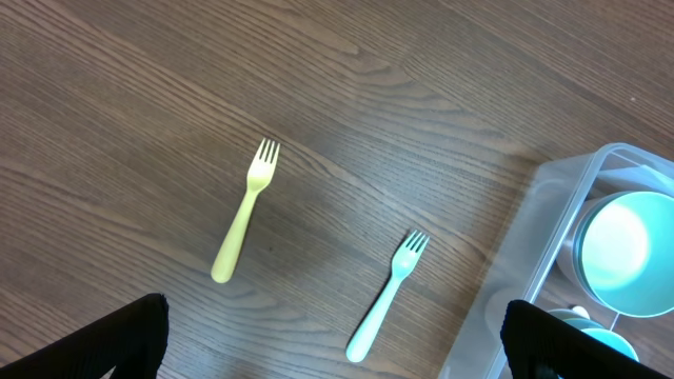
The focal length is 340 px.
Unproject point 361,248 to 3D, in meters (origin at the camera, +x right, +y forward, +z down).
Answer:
(0.025, 0.375, 0.064)

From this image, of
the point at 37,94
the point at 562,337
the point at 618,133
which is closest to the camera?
the point at 562,337

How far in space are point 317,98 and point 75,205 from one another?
28.2cm

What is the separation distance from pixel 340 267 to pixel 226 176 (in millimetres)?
158

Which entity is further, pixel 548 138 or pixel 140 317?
pixel 548 138

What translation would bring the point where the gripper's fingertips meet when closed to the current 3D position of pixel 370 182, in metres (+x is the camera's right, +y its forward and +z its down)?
(0.035, 0.278, -0.042)

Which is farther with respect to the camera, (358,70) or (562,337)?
(358,70)

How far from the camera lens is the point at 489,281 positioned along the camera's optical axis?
0.382 metres

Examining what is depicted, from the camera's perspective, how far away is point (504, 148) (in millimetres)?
380

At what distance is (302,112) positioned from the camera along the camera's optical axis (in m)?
0.368

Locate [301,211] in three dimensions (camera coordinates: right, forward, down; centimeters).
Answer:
(-4.0, 37.0, 2.2)

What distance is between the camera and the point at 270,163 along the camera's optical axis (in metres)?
0.363

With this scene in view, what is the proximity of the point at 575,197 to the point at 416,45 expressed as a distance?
0.717 ft

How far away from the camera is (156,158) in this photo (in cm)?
36.2

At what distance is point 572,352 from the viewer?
0.224ft

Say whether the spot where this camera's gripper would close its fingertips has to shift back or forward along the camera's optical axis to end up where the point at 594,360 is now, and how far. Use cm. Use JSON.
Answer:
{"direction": "back", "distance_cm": 3.2}

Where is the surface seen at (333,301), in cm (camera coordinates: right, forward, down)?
(-0.6, 37.4, 12.1)

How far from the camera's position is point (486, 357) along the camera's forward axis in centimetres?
31.5

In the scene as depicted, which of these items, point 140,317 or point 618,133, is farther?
point 618,133

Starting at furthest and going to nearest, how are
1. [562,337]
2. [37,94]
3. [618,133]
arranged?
[618,133] → [37,94] → [562,337]

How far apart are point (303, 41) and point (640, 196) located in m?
0.370

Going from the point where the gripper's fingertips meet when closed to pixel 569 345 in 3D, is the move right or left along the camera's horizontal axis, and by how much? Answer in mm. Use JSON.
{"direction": "right", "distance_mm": 48}

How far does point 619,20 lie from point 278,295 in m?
0.491

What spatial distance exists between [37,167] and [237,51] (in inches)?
9.61

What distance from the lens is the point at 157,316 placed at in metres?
0.090

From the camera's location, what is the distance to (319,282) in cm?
37.3

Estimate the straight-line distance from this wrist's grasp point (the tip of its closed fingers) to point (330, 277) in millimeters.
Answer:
285
